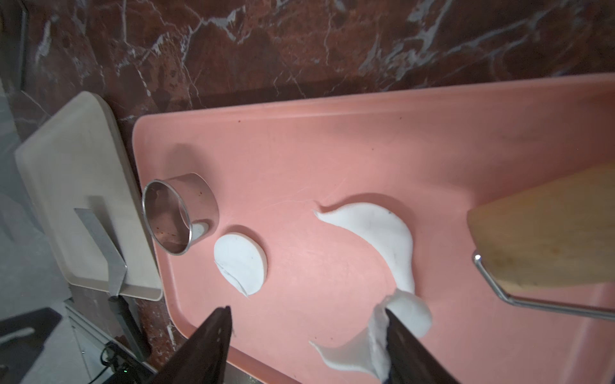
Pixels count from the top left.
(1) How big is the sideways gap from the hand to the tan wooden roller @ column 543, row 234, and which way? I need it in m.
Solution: Should be 0.097 m right.
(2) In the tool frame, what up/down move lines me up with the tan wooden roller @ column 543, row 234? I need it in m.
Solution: The gripper's vertical error to the tan wooden roller @ column 543, row 234, expressed in its own frame, is 0.035 m up.
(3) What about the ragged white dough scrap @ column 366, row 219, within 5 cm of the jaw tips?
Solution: no
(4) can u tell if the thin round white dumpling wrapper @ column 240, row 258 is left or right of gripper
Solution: It's left for the thin round white dumpling wrapper @ column 240, row 258.
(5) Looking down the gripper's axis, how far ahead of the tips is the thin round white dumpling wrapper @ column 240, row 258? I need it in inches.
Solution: About 4.1 in, forward only.
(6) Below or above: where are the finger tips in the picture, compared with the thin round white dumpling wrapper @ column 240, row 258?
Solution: The finger tips appear below the thin round white dumpling wrapper @ column 240, row 258 in the picture.
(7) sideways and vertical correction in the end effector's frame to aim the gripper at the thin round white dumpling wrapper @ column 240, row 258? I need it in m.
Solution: In the gripper's frame, pointing the fingers straight at the thin round white dumpling wrapper @ column 240, row 258 calls for a shift of 0.062 m left and 0.063 m down.
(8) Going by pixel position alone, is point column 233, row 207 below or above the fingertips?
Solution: Point column 233, row 207 appears above the fingertips in the image.
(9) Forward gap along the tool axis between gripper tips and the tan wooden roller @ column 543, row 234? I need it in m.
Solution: Around 0.009 m forward.
